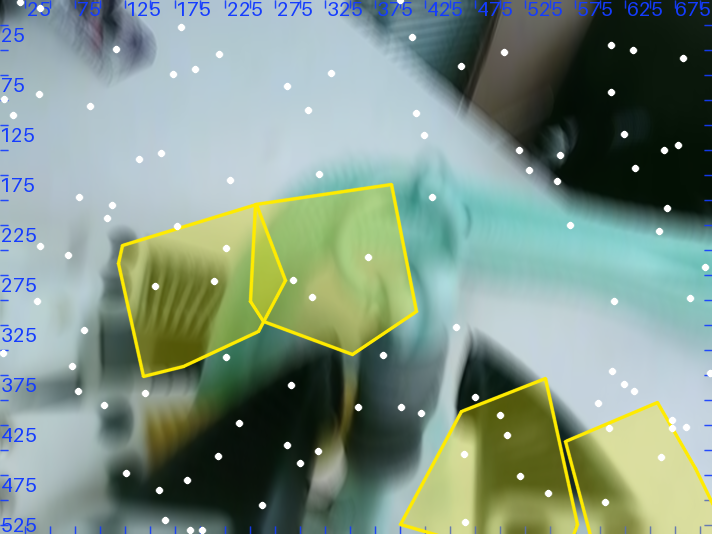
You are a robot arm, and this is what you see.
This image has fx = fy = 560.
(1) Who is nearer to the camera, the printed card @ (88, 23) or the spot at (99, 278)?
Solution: The spot at (99, 278)
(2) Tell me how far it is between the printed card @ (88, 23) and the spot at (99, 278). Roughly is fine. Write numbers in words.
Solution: Thirty-eight centimetres
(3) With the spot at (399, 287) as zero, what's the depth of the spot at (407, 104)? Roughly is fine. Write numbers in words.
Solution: Forty-one centimetres
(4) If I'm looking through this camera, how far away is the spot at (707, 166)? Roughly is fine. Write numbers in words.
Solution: Fifty centimetres
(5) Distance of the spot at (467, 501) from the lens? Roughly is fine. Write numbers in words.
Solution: Thirty centimetres
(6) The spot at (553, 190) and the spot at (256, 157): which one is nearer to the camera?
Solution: The spot at (256, 157)
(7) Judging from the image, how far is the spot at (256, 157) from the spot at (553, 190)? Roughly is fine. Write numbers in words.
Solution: Twenty-six centimetres
